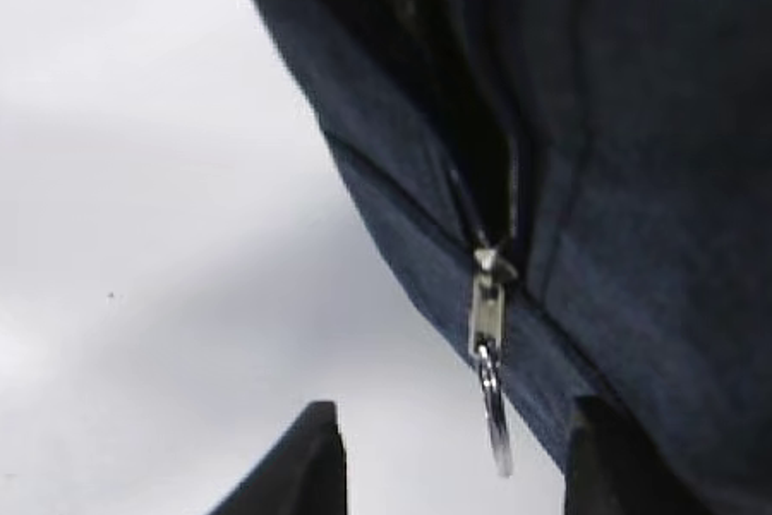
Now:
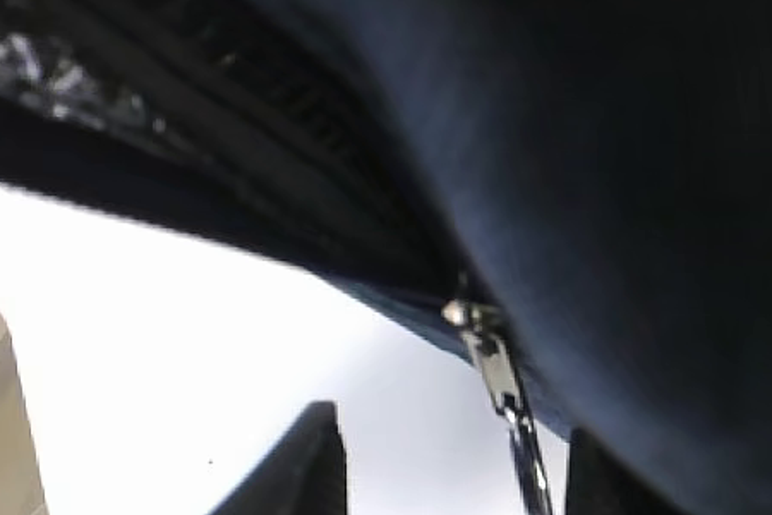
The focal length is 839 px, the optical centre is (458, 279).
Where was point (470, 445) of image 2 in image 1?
[405, 345]
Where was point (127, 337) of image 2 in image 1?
[42, 178]
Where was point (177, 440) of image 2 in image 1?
[92, 289]
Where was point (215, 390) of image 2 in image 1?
[142, 250]
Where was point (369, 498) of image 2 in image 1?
[299, 375]
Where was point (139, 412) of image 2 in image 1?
[49, 255]
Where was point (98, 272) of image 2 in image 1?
[12, 105]
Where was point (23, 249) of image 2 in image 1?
out of view
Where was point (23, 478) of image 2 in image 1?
out of view
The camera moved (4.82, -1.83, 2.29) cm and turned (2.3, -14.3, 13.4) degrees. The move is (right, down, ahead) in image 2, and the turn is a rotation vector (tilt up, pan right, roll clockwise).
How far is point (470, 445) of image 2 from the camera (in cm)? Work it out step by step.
Same point in image 1: (405, 345)
Lens distortion: small
Corrected for the turn = (405, 345) rotated by (-2.3, 14.3, -13.4) degrees = (636, 366)
Disparity in x = 636 − 470 = 166 px
Pixels from centre = 636 − 458 = 178 px
Depth = (focal length × move right − pixels from centre × move ahead) / disparity = (839 × 4.82 − 178 × 2.29) / 166 = (4043.98 − 407.62) / 166 = 3636.36 / 166 = 21.9 cm
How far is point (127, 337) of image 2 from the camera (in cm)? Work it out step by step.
Same point in image 1: (42, 178)
Lens distortion: small
Corrected for the turn = (42, 178) rotated by (-2.3, 14.3, -13.4) degrees = (271, 286)
Disparity in x = 271 − 127 = 144 px
Pixels from centre = 271 − 458 = -187 px
Depth = (focal length × move right − pixels from centre × move ahead) / disparity = (839 × 4.82 − (-187) × 2.29) / 144 = (4043.98 − (-428.23)) / 144 = 4472.21 / 144 = 31.1 cm
